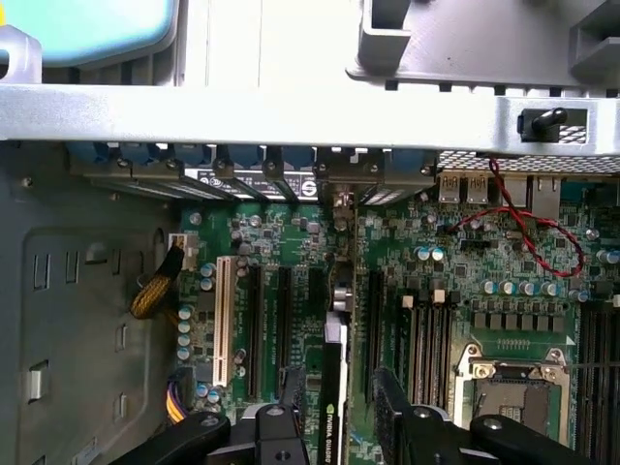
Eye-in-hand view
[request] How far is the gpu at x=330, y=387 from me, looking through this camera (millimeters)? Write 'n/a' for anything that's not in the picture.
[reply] 191
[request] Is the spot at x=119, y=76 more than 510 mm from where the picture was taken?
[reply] No
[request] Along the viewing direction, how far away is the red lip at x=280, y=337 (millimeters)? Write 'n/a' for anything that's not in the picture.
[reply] n/a
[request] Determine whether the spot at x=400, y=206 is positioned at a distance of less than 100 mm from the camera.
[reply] No
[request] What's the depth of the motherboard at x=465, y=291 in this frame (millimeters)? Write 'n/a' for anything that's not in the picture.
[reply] 260
